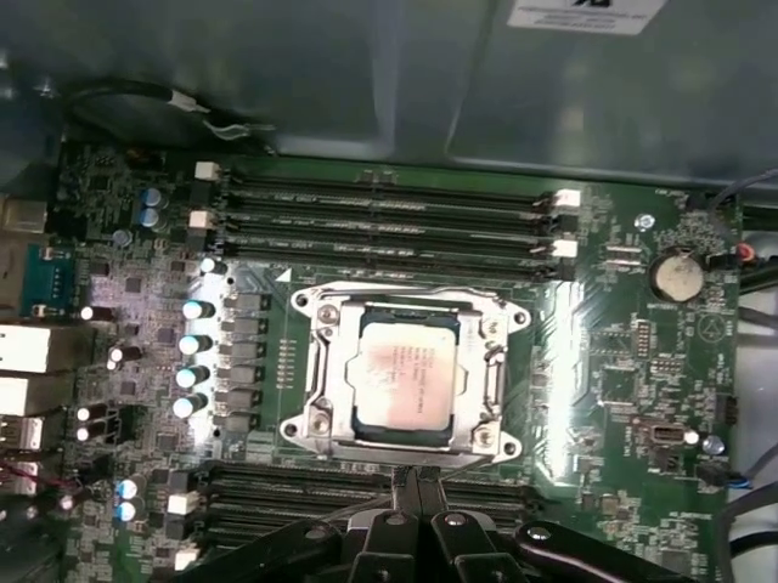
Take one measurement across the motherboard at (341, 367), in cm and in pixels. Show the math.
Physical size: about 28.4 cm
Opposite edges: (90, 362), (733, 375)
Apparent size = sqrt((733 - 90)^2 + (375 - 362)^2) = 643 px
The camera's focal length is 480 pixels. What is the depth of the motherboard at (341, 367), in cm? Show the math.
Depth = focal length * physical size / apparent size = 480 * 28.4 / 643 = 21.2 cm
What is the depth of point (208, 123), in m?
0.189
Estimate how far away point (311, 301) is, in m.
0.210
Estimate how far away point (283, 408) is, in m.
0.209
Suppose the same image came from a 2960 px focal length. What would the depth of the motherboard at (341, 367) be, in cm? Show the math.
Depth = focal length * physical size / apparent size = 2960 * 28.4 / 643 = 130.7 cm
